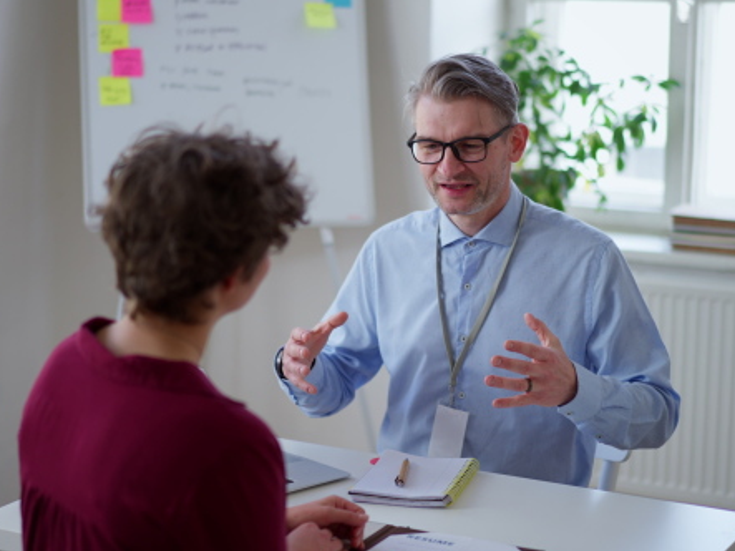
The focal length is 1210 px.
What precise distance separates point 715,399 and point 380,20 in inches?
59.6

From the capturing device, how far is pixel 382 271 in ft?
7.98

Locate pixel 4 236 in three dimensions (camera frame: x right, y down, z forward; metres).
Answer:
(-1.00, -0.11, 3.35)

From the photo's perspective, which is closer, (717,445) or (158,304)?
(158,304)

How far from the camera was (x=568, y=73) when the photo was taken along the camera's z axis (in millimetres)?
3709

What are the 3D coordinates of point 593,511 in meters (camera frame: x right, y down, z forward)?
(0.35, 0.37, 1.89)

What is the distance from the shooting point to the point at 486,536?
1.79m

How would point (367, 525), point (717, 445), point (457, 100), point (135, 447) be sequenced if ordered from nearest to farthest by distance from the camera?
point (135, 447) < point (367, 525) < point (457, 100) < point (717, 445)

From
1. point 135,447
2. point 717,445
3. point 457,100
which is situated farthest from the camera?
point 717,445

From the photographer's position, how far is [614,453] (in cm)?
221

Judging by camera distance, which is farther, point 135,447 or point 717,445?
point 717,445

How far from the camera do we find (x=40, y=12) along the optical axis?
341 centimetres

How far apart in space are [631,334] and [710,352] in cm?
143

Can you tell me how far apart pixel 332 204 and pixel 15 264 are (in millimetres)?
904

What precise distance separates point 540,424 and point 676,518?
0.43 meters

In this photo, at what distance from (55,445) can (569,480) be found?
1.31m

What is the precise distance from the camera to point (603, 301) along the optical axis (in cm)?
223

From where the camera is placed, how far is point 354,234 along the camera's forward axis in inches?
151

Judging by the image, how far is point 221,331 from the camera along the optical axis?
3.95m

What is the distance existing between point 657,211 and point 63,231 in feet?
6.12

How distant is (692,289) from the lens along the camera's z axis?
11.5 ft

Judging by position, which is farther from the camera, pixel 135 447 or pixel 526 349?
pixel 526 349

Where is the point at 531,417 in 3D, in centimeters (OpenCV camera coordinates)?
(31, 26, 225)
